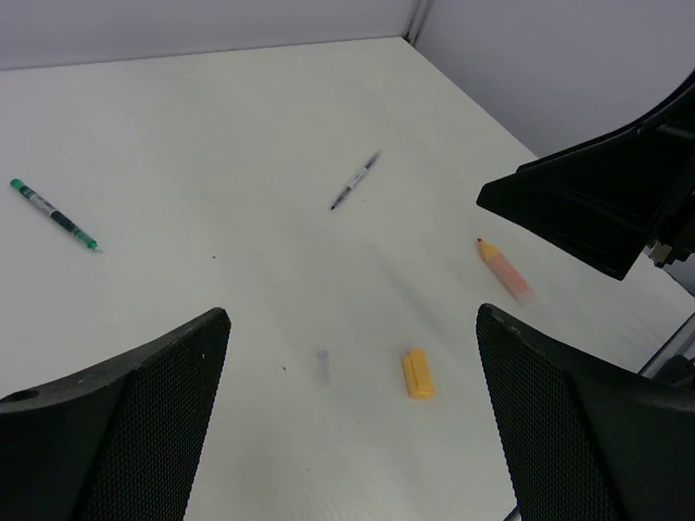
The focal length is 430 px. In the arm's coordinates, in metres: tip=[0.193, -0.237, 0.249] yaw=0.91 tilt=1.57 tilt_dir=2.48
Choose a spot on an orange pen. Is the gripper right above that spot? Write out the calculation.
Orange pen: at (493, 257)
Going straight down, the gripper lands at: (271, 476)
Gap right in the image ≈ 0.246 m
Gap up in the image ≈ 0.263 m
Image right, in the arm's axes = (cos(yaw), sin(yaw)) = (cos(0.91), sin(0.91)) = (0.614, 0.790)
Image up, in the arm's axes = (-sin(yaw), cos(yaw)) = (-0.790, 0.614)
Move = gap right * image right + gap up * image up = 0.246 * (0.614, 0.790) + 0.263 * (-0.790, 0.614) = (-0.057, 0.356) m
Goal = tip + move = (0.193, -0.237) + (-0.057, 0.356) = (0.136, 0.119) m
Length of the move = sqrt((-0.057)^2 + 0.356^2) = 0.361 m
Lined up (within 0.02 m)? 0.361 >= 0.02, so no
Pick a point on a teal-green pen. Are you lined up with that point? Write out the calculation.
Teal-green pen: at (15, 183)
Going straight down, the gripper lands at: (271, 476)
Gap right in the image ≈ -0.281 m
Gap up in the image ≈ 0.244 m
Image right, in the arm's axes = (cos(yaw), sin(yaw)) = (cos(0.91), sin(0.91)) = (0.614, 0.790)
Image up, in the arm's axes = (-sin(yaw), cos(yaw)) = (-0.790, 0.614)
Move = gap right * image right + gap up * image up = -0.281 * (0.614, 0.790) + 0.244 * (-0.790, 0.614) = (-0.365, -0.072) m
Goal = tip + move = (0.193, -0.237) + (-0.365, -0.072) = (-0.172, -0.309) m
Length of the move = sqrt((-0.365)^2 + (-0.072)^2) = 0.372 m
Lined up (within 0.02 m)? 0.372 >= 0.02, so no
